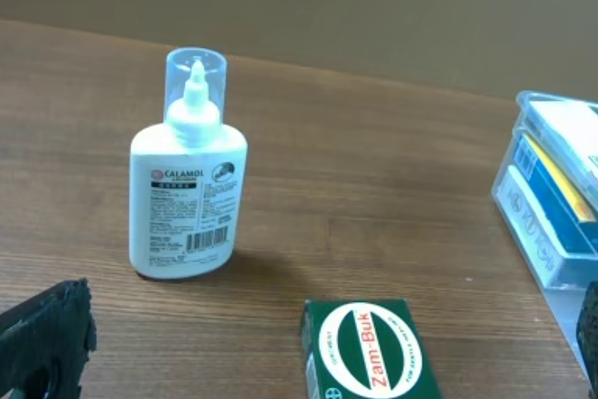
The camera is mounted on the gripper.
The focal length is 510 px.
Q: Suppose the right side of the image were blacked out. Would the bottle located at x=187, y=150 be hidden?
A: no
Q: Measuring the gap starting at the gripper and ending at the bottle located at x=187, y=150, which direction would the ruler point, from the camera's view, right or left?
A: left
